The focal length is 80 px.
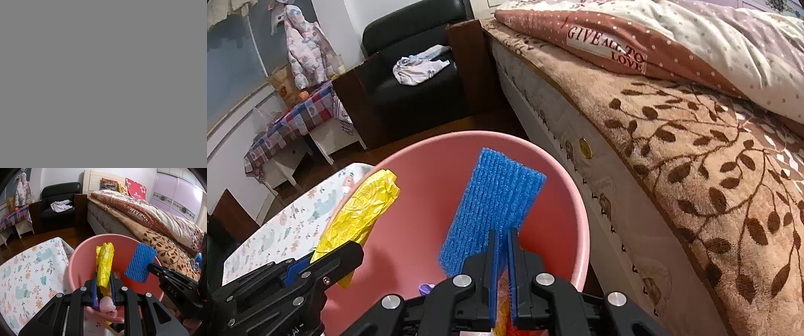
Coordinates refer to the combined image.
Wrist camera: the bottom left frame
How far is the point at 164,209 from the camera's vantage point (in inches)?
67.03

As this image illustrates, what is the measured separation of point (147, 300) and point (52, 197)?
1.714 meters

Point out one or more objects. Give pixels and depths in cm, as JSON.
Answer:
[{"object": "bed", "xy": [168, 248], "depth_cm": 28.1}, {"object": "crumpled yellow bag", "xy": [105, 263], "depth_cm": 11.8}, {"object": "pink bag", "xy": [107, 305], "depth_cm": 23.0}, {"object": "pink bin", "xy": [116, 250], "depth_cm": 25.8}]

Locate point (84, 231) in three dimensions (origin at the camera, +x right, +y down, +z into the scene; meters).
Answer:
(-0.287, -0.324, 1.127)

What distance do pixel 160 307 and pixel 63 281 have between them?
6.61 inches

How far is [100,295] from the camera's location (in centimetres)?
27.2

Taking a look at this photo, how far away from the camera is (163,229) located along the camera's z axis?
34.2cm

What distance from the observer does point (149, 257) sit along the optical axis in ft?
0.542

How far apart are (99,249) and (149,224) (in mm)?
382

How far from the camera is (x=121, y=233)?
1.631 ft

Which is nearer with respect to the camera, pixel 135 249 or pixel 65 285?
pixel 65 285

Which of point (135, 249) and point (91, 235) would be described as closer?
point (135, 249)

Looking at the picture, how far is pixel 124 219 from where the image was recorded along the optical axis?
0.448m

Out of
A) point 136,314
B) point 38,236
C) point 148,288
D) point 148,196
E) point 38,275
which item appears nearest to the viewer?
point 136,314

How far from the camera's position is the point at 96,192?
963mm

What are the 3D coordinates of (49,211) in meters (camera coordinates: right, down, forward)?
(-0.775, -0.601, 0.818)

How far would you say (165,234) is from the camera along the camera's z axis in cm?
35.6

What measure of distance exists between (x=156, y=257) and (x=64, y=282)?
9.40 inches
